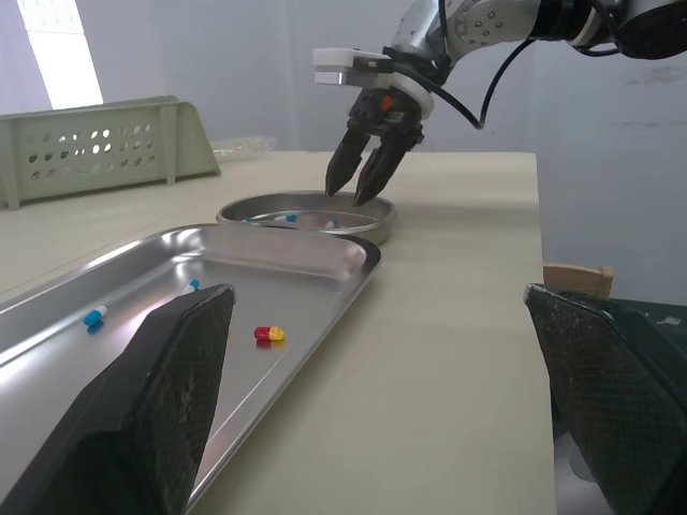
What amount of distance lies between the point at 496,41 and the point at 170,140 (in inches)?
18.07

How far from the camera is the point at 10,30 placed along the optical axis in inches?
34.18

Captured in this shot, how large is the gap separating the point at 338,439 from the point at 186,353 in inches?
4.83

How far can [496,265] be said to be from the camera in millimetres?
316

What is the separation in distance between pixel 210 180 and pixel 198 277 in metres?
0.339

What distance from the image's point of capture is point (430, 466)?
16.2cm

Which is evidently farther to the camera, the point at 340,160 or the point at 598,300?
the point at 340,160

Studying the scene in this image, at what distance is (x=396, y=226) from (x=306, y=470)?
0.881ft

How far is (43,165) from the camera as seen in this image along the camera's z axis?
0.562 meters

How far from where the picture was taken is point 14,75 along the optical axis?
0.880 meters

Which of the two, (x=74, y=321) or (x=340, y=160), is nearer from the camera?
(x=74, y=321)

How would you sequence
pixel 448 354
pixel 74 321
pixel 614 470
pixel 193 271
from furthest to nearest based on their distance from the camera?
pixel 193 271, pixel 74 321, pixel 448 354, pixel 614 470

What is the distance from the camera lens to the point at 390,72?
1.138 feet

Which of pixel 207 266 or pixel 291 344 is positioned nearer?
pixel 291 344

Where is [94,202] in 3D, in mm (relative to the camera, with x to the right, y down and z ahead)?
(-343, -77, 561)

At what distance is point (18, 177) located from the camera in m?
0.555

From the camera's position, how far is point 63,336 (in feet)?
0.858

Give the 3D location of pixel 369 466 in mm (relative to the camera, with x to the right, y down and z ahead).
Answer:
(8, 81, 164)

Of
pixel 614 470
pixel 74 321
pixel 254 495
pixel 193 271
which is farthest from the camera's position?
pixel 193 271

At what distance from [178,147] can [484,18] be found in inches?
17.98

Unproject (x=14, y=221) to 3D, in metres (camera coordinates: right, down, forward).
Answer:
(-0.411, -0.046, 0.506)

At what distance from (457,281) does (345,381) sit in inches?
4.93

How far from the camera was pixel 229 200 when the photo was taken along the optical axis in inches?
20.49
